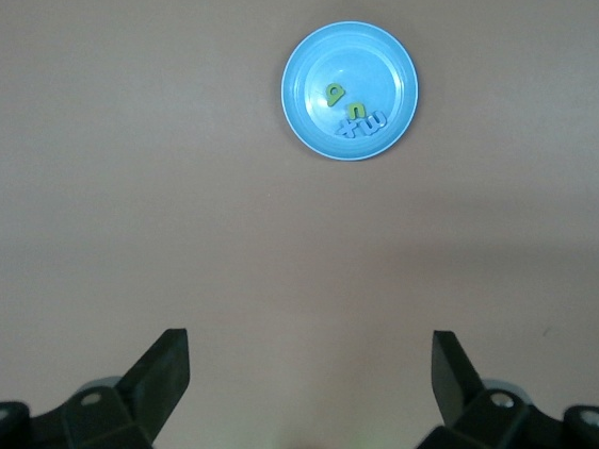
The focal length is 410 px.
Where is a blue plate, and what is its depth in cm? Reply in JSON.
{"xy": [350, 79], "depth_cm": 61.7}
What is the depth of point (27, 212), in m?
0.664
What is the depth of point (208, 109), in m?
0.635
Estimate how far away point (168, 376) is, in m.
0.134
